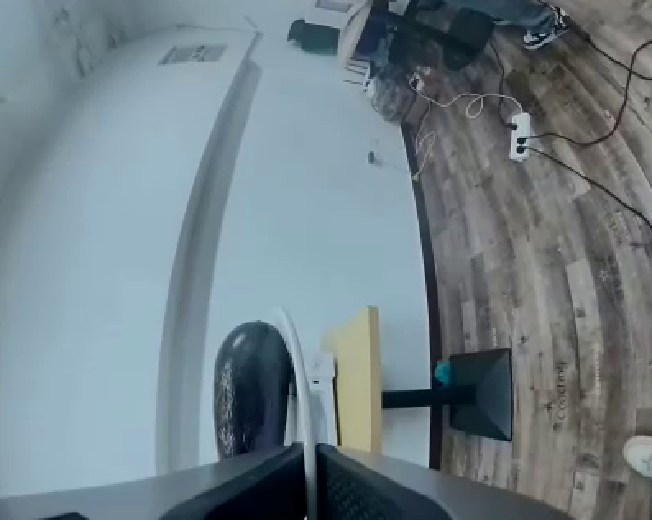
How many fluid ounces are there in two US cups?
16 fluid ounces
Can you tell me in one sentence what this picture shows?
A sideways view of a room with pale walls and a wood-look floor, where a dark, shiny eggplant is near the gripper beside a yellow tabletop, with cables and a person's shoe further away.
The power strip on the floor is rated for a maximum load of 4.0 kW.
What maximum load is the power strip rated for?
4.0 kW
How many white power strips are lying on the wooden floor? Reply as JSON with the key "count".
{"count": 1}
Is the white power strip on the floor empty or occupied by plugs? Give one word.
Occupied
Camera-wise, the surface at (x=284, y=168) or the eggplant at (x=248, y=387), which is closer?
eggplant at (x=248, y=387)
